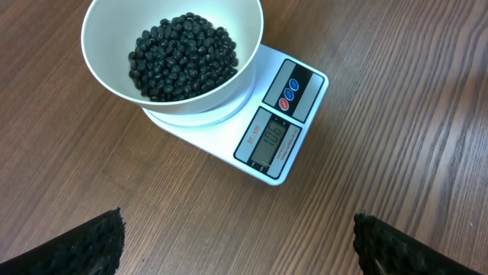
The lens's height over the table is 287 mm.
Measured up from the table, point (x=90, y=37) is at 98 mm.
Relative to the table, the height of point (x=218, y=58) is 58 mm.
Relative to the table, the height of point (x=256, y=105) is 24 mm.
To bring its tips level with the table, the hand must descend 186 mm.
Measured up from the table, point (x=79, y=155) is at 0 mm.
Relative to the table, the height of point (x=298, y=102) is 19 mm.
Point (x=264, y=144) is 20 mm above the table.
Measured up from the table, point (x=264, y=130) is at 21 mm.
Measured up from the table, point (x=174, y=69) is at 60 mm.
